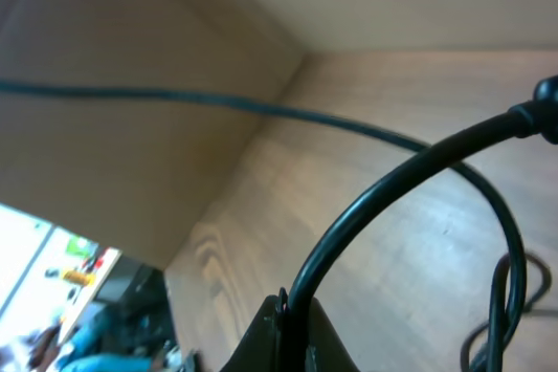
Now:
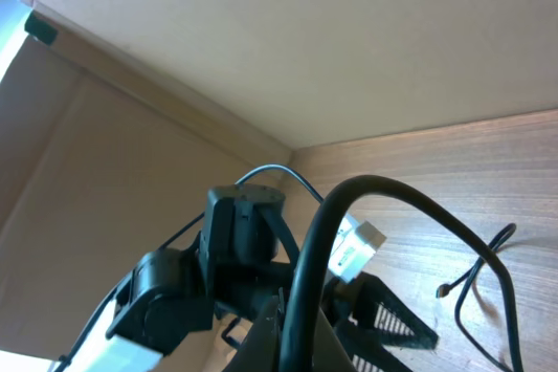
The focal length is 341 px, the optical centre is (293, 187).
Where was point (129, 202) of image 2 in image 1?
[114, 73]
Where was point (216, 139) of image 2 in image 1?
[220, 20]
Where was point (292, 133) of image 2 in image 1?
[307, 29]
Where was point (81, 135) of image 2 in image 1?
out of view
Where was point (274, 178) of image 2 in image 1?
[280, 80]
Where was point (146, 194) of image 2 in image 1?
[134, 67]
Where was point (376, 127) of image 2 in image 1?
[399, 37]
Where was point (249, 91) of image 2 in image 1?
out of view
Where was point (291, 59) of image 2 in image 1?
out of view
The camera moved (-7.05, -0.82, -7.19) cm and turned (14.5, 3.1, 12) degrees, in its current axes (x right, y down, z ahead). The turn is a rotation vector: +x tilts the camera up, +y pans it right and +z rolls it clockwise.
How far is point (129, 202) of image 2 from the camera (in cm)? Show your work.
In image 1: (114, 73)
Lens distortion: small
Corrected for the turn = (114, 73) rotated by (-14.5, -3.1, -12) degrees = (86, 201)
Shift in x = 86 - 129 = -43 px
Pixels from centre = 86 - 293 = -207 px
Depth = (focal length · move right - pixels from centre · move ahead) / shift = (341 · (-7.05) - (-207) · (-7.19)) / (-43) = (-2404.05 - 1488.33) / (-43) = -3892.38 / (-43) = 90.5 cm
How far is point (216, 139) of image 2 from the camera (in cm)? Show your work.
In image 1: (220, 20)
Lens distortion: small
Corrected for the turn = (220, 20) rotated by (-14.5, -3.1, -12) degrees = (185, 134)
Shift in x = 185 - 216 = -31 px
Pixels from centre = 185 - 293 = -108 px
Depth = (focal length · move right - pixels from centre · move ahead) / shift = (341 · (-7.05) - (-108) · (-7.19)) / (-31) = (-2404.05 - 776.52) / (-31) = -3180.57 / (-31) = 102.6 cm
